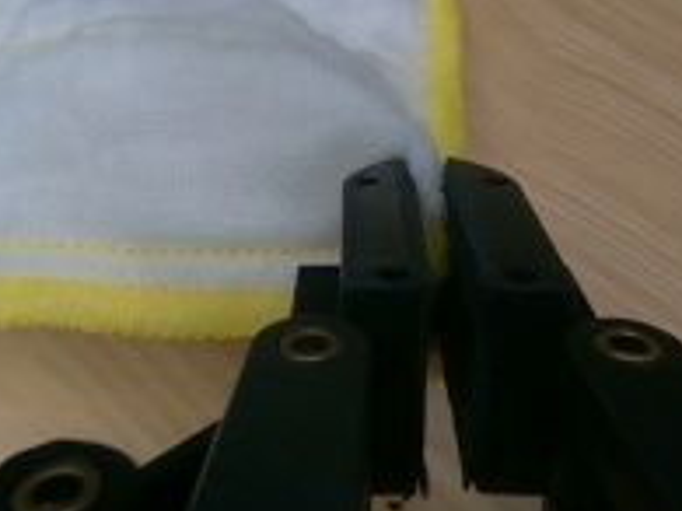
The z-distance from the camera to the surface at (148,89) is 14 cm.
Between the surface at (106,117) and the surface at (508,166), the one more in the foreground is the surface at (106,117).
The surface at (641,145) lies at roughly 17 cm from the camera.
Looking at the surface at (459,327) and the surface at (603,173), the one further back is the surface at (603,173).
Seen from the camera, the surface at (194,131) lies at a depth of 14 cm.
